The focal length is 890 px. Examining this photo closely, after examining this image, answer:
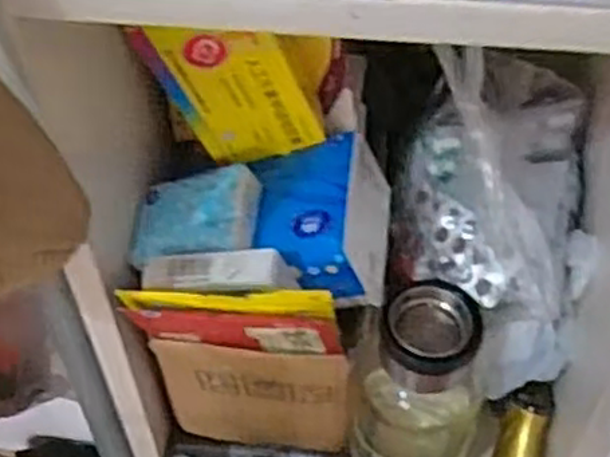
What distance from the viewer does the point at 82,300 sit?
493 millimetres

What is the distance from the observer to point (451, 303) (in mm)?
551

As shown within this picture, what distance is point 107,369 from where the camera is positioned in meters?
0.55

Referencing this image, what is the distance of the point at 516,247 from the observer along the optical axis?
21.26 inches

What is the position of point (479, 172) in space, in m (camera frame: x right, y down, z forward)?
(0.106, -0.034, 0.540)

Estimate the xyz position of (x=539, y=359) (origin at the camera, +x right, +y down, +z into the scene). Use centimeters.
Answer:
(15.9, 8.9, 59.5)

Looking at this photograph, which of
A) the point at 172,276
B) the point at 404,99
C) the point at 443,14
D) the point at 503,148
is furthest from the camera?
the point at 404,99

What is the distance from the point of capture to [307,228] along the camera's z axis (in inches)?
19.87

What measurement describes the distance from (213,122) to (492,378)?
261 mm

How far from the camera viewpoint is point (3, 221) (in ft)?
1.18

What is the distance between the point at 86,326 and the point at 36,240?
0.454 ft

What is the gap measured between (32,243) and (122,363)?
183mm

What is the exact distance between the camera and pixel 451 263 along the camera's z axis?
56.6 centimetres

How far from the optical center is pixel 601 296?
563 millimetres

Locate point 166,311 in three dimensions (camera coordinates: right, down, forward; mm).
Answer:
(-72, 44, 467)

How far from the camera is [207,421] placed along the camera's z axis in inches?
24.30

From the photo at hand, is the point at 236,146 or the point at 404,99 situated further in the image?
the point at 404,99

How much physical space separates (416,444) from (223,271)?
229 millimetres

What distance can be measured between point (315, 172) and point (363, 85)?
0.383 feet

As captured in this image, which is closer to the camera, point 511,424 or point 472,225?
point 472,225

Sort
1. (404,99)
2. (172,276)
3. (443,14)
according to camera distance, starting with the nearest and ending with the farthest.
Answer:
(443,14) < (172,276) < (404,99)

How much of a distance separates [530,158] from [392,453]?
229 millimetres
